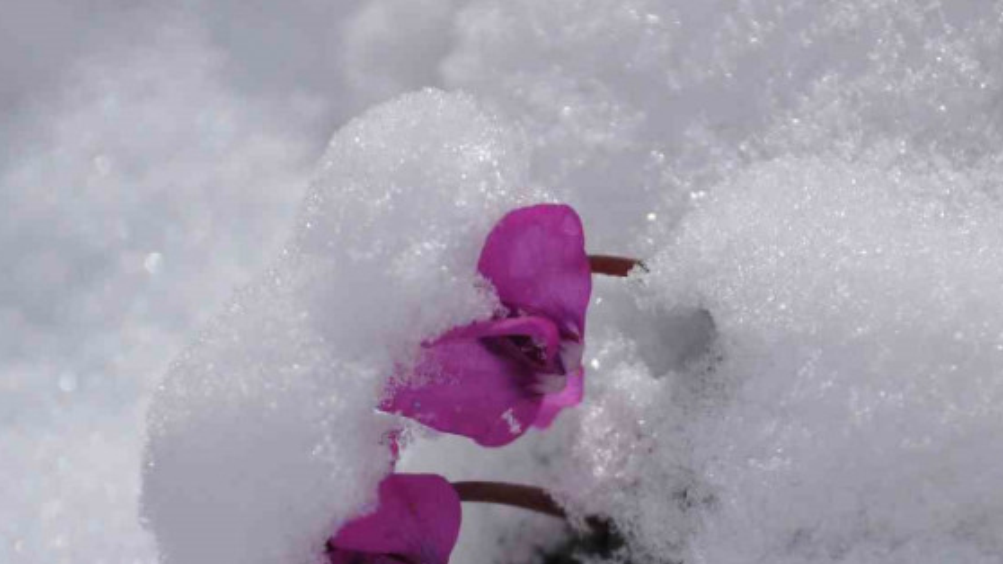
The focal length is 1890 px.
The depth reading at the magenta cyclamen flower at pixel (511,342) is fifteen centimetres.
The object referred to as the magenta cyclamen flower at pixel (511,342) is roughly two centimetres long.
